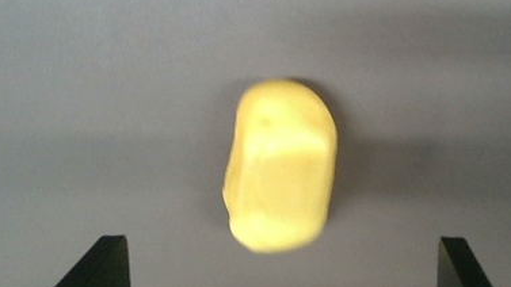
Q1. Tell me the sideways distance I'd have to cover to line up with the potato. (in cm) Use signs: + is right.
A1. -0.8

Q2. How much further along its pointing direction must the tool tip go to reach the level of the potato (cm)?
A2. 9.4

